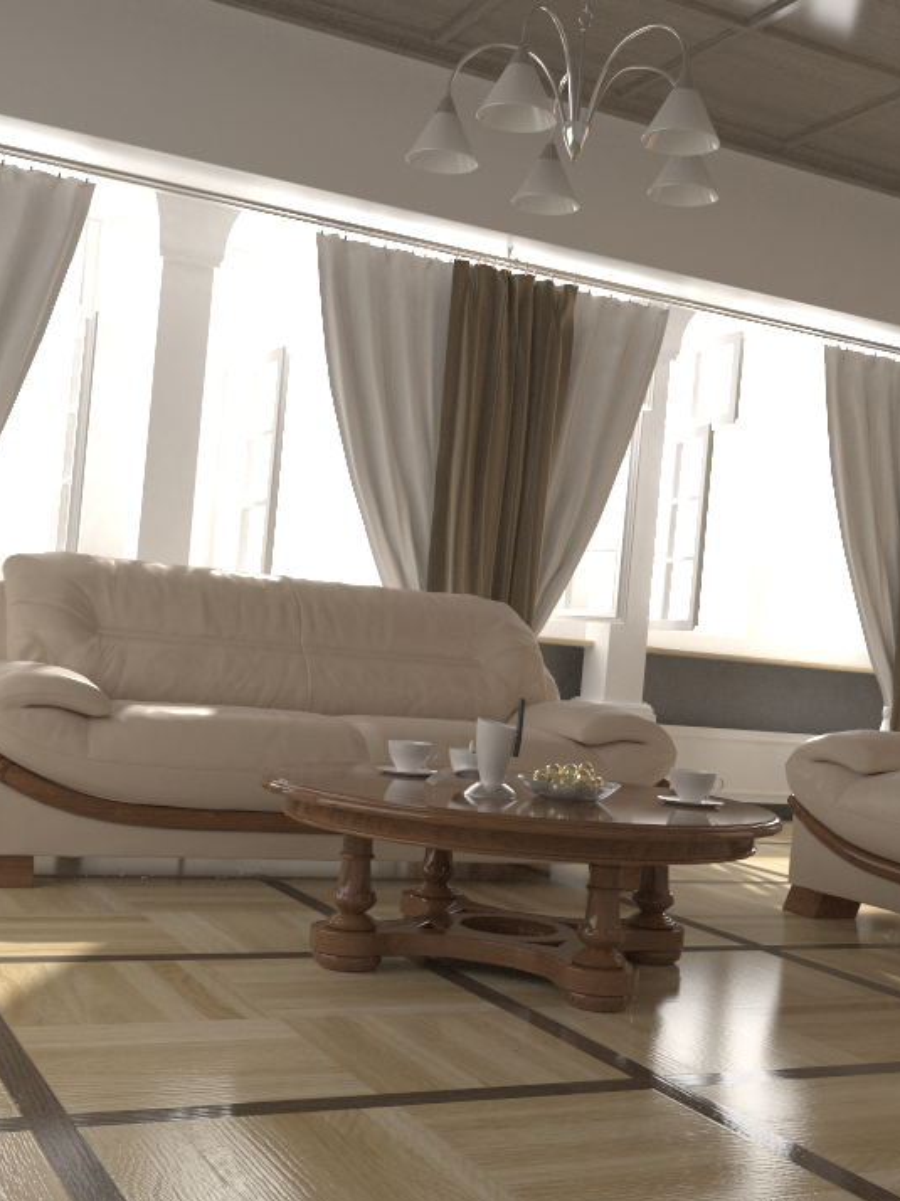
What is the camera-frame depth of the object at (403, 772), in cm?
353.5
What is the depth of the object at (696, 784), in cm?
337.1
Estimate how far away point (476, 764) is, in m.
3.289
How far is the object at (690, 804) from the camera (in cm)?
337.6
